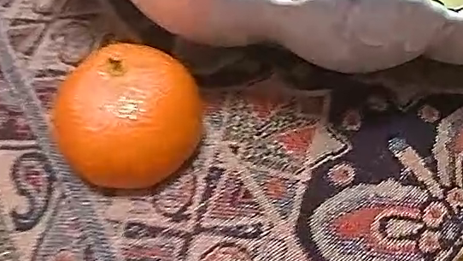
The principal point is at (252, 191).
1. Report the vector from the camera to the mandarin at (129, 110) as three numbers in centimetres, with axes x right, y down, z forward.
(-3.4, -2.5, 14.5)
